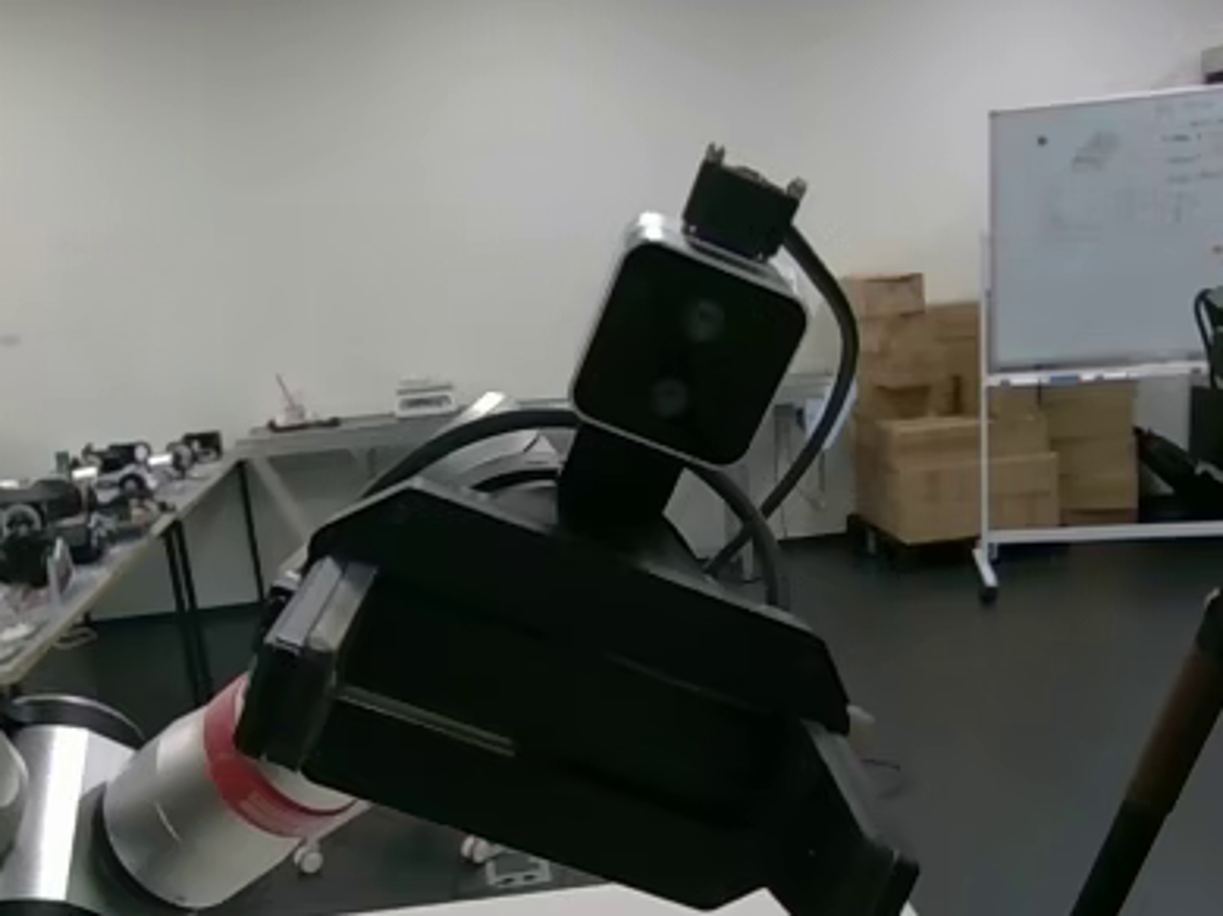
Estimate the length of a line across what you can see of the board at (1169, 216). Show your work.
Real size ≈ 93.8 cm
Edges: (1157, 95), (1184, 357)
Apparent size = √((1184 − 1157)² + (357 − 95)²) = 263 px
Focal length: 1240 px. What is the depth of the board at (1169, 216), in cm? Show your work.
Depth = focal length × real size / apparent size = 1240 × 93.8 / 263 = 442.3 cm
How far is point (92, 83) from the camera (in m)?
4.650
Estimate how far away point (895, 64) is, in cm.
497.7
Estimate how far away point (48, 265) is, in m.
4.775
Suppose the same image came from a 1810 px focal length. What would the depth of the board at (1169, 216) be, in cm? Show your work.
Depth = focal length × real size / apparent size = 1810 × 93.8 / 263 = 645.5 cm
